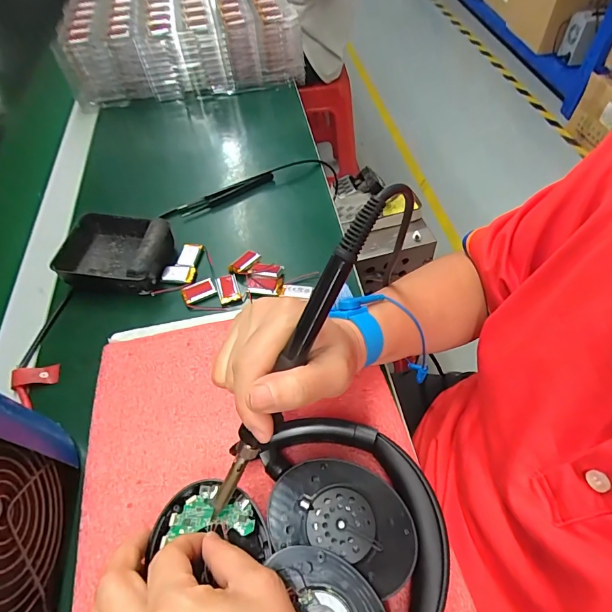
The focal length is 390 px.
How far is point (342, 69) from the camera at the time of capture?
4.121ft

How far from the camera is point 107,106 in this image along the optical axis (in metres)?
0.64

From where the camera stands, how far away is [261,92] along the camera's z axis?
2.140 feet

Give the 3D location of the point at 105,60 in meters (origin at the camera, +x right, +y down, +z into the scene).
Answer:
(-0.265, -0.325, 0.550)

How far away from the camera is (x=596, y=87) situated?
156.8 centimetres

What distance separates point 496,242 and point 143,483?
1.079ft

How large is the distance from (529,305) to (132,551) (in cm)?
29.9

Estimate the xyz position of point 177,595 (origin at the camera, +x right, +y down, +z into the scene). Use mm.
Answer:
(-57, 128, 172)

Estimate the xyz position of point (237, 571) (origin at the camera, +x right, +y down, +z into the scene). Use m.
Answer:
(-0.035, 0.136, 0.198)

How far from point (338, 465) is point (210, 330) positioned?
0.17 m

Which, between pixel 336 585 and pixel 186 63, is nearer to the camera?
pixel 336 585

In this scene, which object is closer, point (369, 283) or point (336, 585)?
point (336, 585)

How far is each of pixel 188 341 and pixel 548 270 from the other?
0.29 m

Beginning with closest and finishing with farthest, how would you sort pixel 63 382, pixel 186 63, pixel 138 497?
pixel 138 497
pixel 63 382
pixel 186 63

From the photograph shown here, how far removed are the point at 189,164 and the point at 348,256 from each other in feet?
2.02

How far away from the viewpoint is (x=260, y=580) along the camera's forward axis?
19.0cm

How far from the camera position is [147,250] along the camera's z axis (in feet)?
1.26

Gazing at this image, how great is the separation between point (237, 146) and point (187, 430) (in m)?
0.40

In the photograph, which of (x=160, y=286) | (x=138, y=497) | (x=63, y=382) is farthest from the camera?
(x=160, y=286)

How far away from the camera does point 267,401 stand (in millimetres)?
195

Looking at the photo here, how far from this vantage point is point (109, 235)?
1.428 feet

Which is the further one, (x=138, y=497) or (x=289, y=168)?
(x=289, y=168)

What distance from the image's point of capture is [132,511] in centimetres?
26.8
